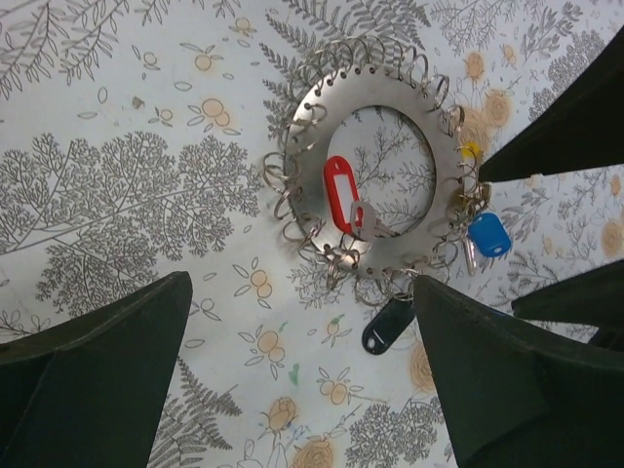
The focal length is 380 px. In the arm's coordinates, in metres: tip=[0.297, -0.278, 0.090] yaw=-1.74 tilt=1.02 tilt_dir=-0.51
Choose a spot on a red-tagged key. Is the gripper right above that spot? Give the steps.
Red-tagged key: pixel (338, 177)
Spot straight below the gripper: (241, 276)
Offset right in the image ~ 0.059 m
Offset up in the image ~ 0.060 m
Image right, in the arm's axes = (cos(yaw), sin(yaw)) = (cos(-1.74), sin(-1.74)) = (-0.168, -0.986)
Image up, in the arm's axes = (-sin(yaw), cos(yaw)) = (0.986, -0.168)
Move = offset right * image right + offset up * image up = 0.059 * (-0.168, -0.986) + 0.060 * (0.986, -0.168) = (0.049, -0.068) m
Target = tip + move = (0.297, -0.278) + (0.049, -0.068) = (0.346, -0.346) m
Distance to move = sqrt(0.049**2 + (-0.068)**2) = 0.084 m
Lined up (within 0.02 m)? 0.084 >= 0.02, so no
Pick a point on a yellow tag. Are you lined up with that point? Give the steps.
Yellow tag: pixel (473, 153)
Spot straight below the gripper: (241, 276)
Offset right in the image ~ 0.169 m
Offset up in the image ~ 0.088 m
Image right, in the arm's axes = (cos(yaw), sin(yaw)) = (cos(-1.74), sin(-1.74)) = (-0.168, -0.986)
Image up, in the arm's axes = (-sin(yaw), cos(yaw)) = (0.986, -0.168)
Move = offset right * image right + offset up * image up = 0.169 * (-0.168, -0.986) + 0.088 * (0.986, -0.168) = (0.058, -0.181) m
Target = tip + move = (0.297, -0.278) + (0.058, -0.181) = (0.355, -0.459) m
Distance to move = sqrt(0.058**2 + (-0.181)**2) = 0.190 m
Lined up (within 0.02 m)? 0.190 >= 0.02, so no
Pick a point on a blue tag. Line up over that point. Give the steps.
Blue tag: pixel (486, 231)
Spot straight below the gripper: (241, 276)
Offset right in the image ~ 0.178 m
Offset up in the image ~ 0.030 m
Image right, in the arm's axes = (cos(yaw), sin(yaw)) = (cos(-1.74), sin(-1.74)) = (-0.168, -0.986)
Image up, in the arm's axes = (-sin(yaw), cos(yaw)) = (0.986, -0.168)
Move = offset right * image right + offset up * image up = 0.178 * (-0.168, -0.986) + 0.030 * (0.986, -0.168) = (0.000, -0.181) m
Target = tip + move = (0.297, -0.278) + (0.000, -0.181) = (0.297, -0.459) m
Distance to move = sqrt(0.000**2 + (-0.181)**2) = 0.181 m
Lined up before the move (within 0.02 m)? 0.181 >= 0.02, so no
